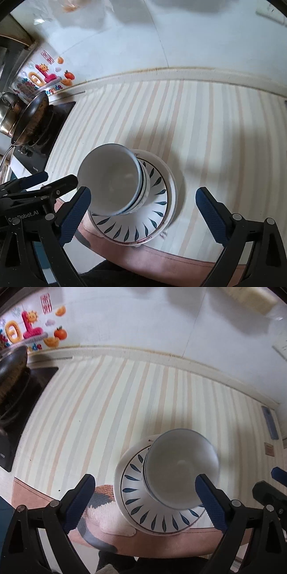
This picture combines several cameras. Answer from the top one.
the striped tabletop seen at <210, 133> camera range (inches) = 11
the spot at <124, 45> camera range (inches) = 13
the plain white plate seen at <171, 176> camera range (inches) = 10
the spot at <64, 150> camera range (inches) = 18
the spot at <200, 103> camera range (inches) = 13
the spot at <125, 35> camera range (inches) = 12
